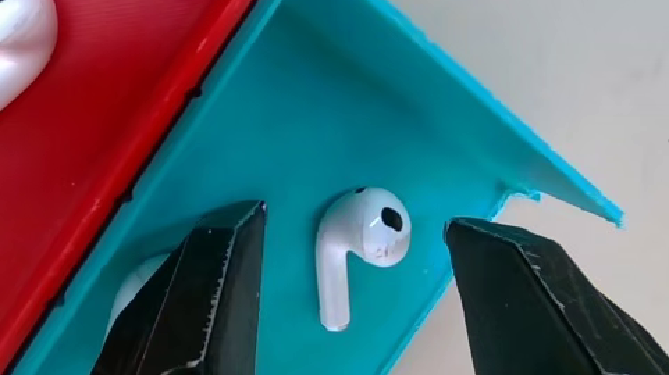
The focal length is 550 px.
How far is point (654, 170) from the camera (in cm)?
14.2
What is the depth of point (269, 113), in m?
0.103
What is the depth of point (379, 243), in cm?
10.6
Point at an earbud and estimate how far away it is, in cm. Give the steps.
Pixel: (351, 247)
Edge pixels: (317, 291), (395, 197)
Size in the image = √((395 − 317)² + (291 − 197)²) = 122 px
Actual size ≈ 2.6 cm
Distance from the camera = focal length × actual size / size in the image = 550 × 2.6 / 122 = 11.7 cm
